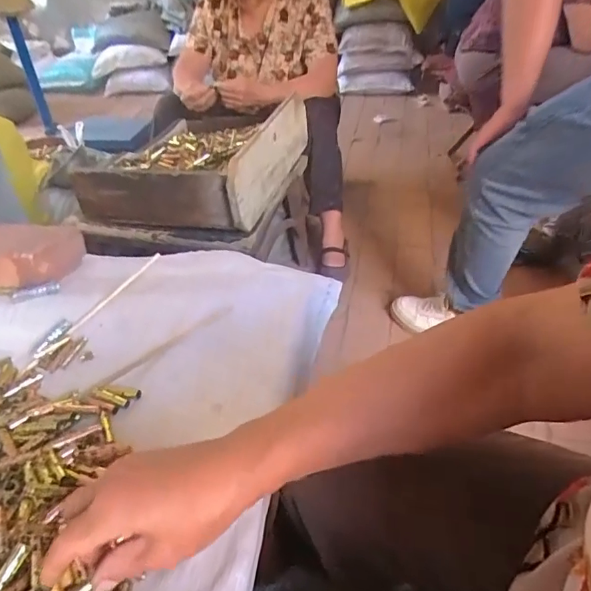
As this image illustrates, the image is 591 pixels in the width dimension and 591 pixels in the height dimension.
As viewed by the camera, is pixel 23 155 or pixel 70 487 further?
pixel 23 155

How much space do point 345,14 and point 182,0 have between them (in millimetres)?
814

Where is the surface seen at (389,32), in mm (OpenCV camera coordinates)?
(482, -1344, 2500)

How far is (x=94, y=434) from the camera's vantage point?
17.26 inches

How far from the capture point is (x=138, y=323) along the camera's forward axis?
0.562 meters

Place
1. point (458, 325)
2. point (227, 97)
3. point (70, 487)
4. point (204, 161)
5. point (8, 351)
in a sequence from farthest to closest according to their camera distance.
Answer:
1. point (227, 97)
2. point (204, 161)
3. point (8, 351)
4. point (70, 487)
5. point (458, 325)

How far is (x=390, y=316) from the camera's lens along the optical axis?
1332 millimetres

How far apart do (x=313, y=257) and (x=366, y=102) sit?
5.032 ft

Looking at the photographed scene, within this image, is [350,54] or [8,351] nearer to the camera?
[8,351]

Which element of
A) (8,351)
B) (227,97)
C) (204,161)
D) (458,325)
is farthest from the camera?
(227,97)

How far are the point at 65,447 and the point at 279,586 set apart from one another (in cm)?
24.0

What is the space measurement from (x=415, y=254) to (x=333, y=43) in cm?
65.6

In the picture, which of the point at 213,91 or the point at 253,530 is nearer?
the point at 253,530

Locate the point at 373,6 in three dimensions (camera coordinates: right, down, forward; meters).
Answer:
(0.384, -1.432, 2.418)

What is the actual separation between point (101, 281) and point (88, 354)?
12.5 cm

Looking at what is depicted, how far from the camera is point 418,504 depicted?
495 millimetres

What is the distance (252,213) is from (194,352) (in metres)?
0.525

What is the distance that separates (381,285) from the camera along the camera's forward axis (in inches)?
58.63

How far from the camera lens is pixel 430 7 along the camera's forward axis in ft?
7.861

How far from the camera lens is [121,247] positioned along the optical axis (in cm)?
101.4

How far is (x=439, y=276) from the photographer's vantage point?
152.6 cm

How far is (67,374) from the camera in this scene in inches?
20.64

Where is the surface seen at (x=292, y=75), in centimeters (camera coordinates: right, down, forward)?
(-0.9, -63.3, 140.5)
